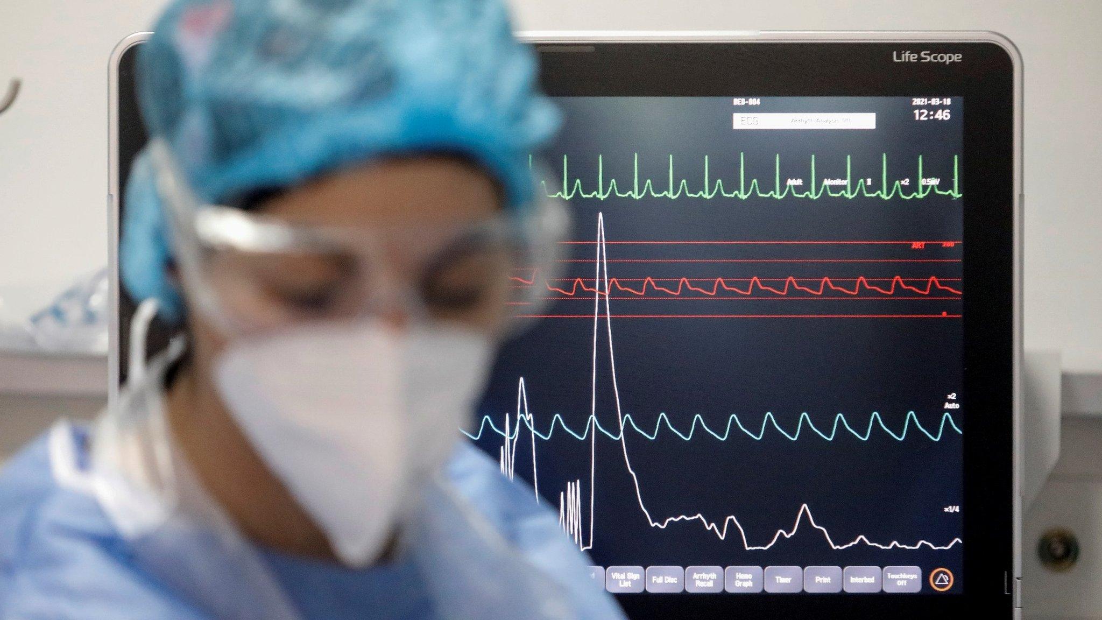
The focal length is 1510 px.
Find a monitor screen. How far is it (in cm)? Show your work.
Position in the image: (747, 344)
Opposite edges: (729, 591), (769, 97)
Size in the image = sqrt((769 - 729)**2 + (591 - 97)**2) = 496 px
Physical size ~ 30.4 cm
Depth = focal length * physical size / size in the image = 1510 * 30.4 / 496 = 92.5 cm
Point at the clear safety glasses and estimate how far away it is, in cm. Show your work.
Position in the image: (355, 265)
Opposite edges: (176, 255), (550, 272)
Size in the image = sqrt((550 - 176)**2 + (272 - 255)**2) = 374 px
Physical size ~ 14.3 cm
Depth = focal length * physical size / size in the image = 1510 * 14.3 / 374 = 57.7 cm
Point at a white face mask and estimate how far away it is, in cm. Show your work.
Position in the image: (354, 416)
Opposite edges: (244, 431), (479, 394)
Size in the image = sqrt((479 - 244)**2 + (431 - 394)**2) = 238 px
Physical size ~ 9.3 cm
Depth = focal length * physical size / size in the image = 1510 * 9.3 / 238 = 59.0 cm
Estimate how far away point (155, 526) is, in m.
0.586
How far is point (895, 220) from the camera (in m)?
0.928
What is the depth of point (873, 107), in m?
0.928
